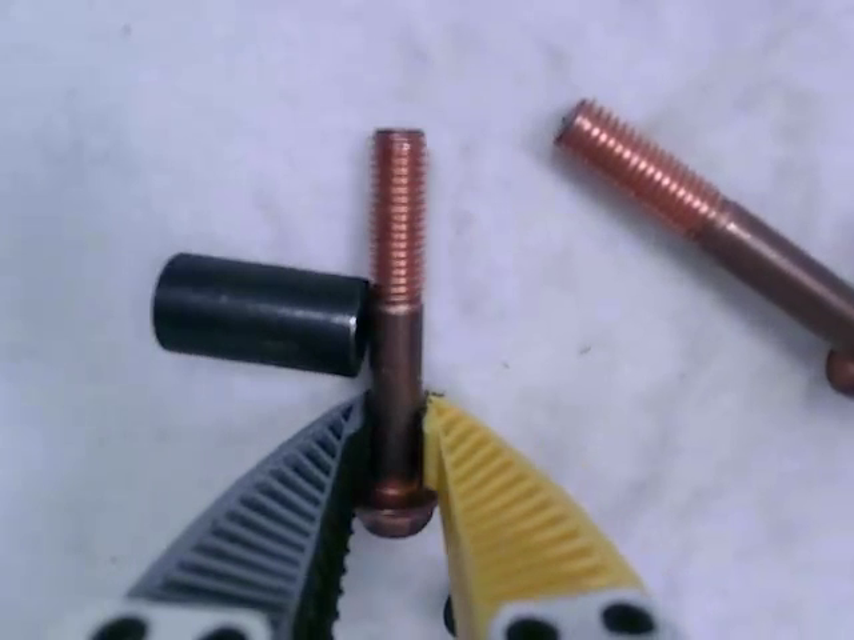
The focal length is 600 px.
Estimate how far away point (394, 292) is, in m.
0.10
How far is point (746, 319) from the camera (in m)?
0.11
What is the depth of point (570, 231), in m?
0.11
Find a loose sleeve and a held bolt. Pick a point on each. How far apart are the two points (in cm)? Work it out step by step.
Loose sleeve: pixel (259, 312), depth: about 10.1 cm
Held bolt: pixel (396, 334), depth: about 10.7 cm
Offset in the image plane: about 2.3 cm
Depth offset = 10.7 - 10.1 = 0.6 cm
Distance = sqrt(offset in the image plane^2 + depth offset^2) = sqrt(2.3^2 + 0.6^2) = 2.4 cm
